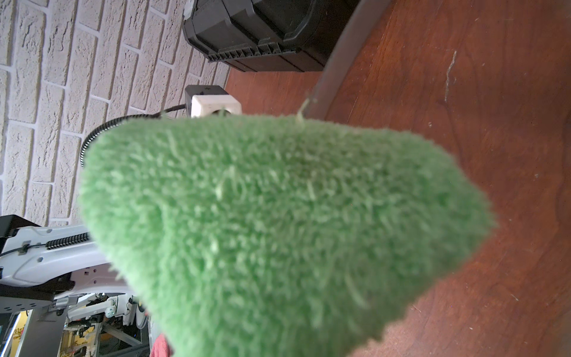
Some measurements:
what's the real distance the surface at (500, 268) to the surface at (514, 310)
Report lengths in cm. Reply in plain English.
The straight-line distance between the surface at (500, 268) and the surface at (514, 310) is 2.9 centimeters.
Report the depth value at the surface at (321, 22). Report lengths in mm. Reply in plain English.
Along the camera's viewing axis, the surface at (321, 22) is 248 millimeters out.
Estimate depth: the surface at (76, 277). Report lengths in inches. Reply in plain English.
The camera sees the surface at (76, 277) at a depth of 11.1 inches.
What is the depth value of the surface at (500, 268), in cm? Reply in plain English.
Relative to the camera, the surface at (500, 268) sits at a depth of 17.0 centimeters.
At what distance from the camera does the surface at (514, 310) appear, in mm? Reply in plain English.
The depth of the surface at (514, 310) is 162 millimeters.
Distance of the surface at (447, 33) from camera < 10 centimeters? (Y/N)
N
